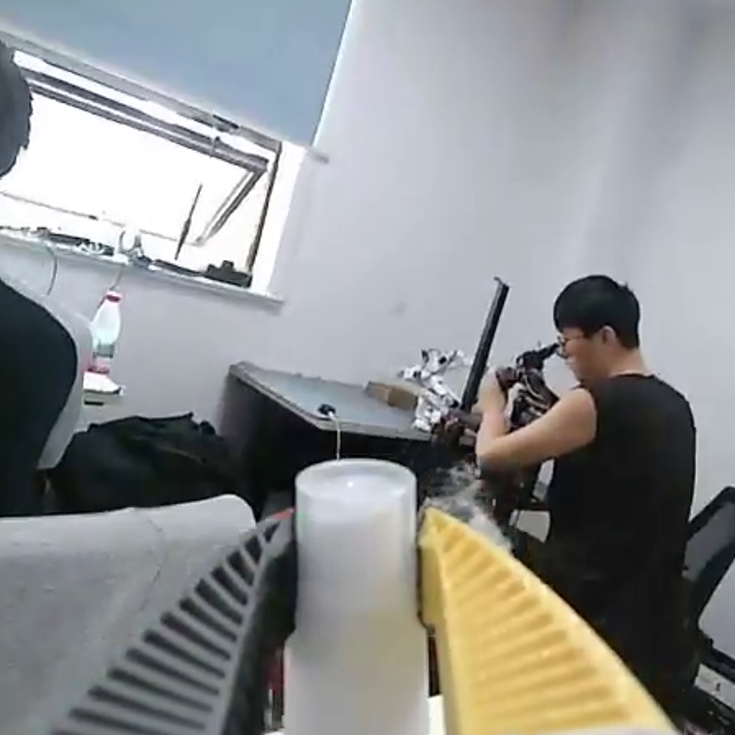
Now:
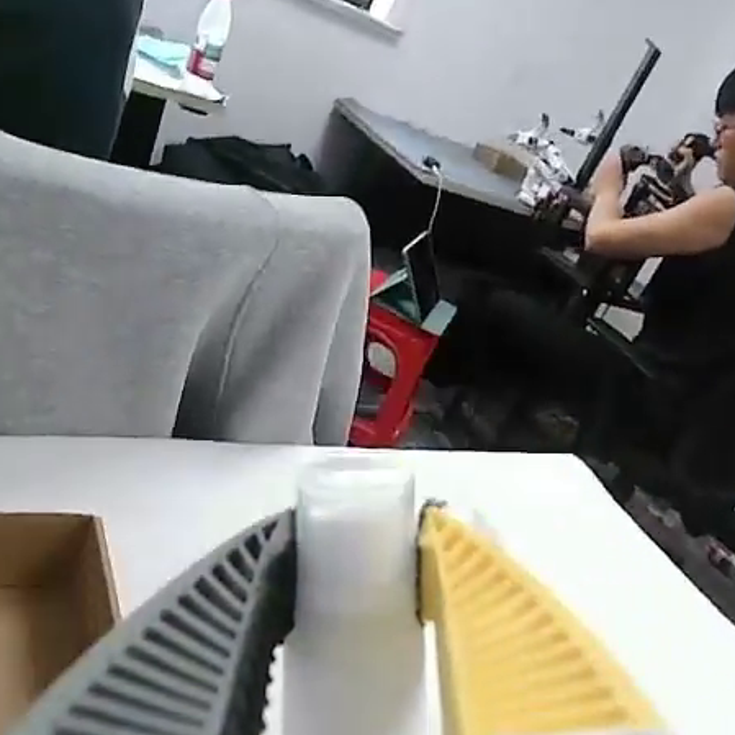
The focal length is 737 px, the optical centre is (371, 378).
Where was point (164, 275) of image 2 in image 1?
[53, 615]
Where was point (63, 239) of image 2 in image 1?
out of view
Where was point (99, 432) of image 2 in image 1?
out of view
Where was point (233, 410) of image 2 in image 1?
hidden
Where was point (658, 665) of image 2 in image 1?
out of view
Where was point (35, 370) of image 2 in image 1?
out of view
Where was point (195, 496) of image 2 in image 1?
out of view
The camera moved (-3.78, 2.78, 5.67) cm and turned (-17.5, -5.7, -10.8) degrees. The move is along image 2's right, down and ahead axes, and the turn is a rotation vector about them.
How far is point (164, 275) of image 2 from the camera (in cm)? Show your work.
Match in image 1: (53, 615)
Lens distortion: small
Without the rotation = (53, 615) rotated by (17.5, 5.7, 10.8) degrees = (131, 327)
Parallax in y = 327 - 275 = 52 px
Pixels from centre = 327 - 378 = -51 px
Depth = (focal length * move down - pixels from centre * move ahead) / parallax = (737 * 2.78 - (-51) * 5.67) / 52 = (2048.86 - (-289.17)) / 52 = 2338.03 / 52 = 45.0 cm
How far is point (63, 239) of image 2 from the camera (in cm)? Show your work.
Match in image 1: out of view, so can't triangulate
Depth by eye: about 42.2 cm
